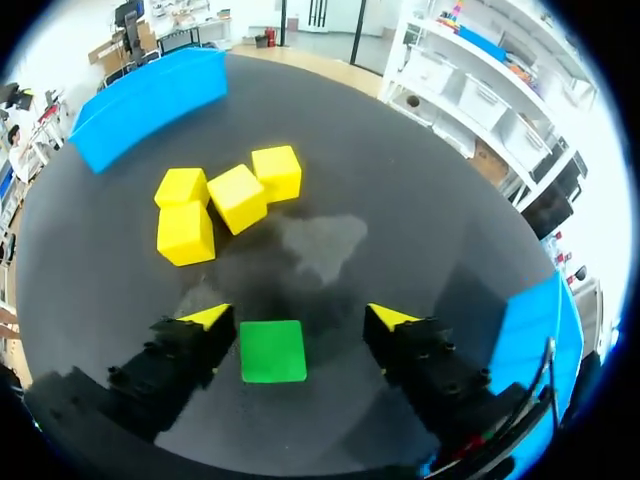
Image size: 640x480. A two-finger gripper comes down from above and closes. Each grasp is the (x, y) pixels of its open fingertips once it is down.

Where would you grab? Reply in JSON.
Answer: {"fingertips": [[249, 166], [274, 216]]}

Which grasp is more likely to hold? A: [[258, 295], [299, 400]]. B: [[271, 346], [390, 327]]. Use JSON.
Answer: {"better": "A", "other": "finger_hits_object"}

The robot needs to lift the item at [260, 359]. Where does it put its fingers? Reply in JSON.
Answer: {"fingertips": [[228, 348], [322, 347]]}

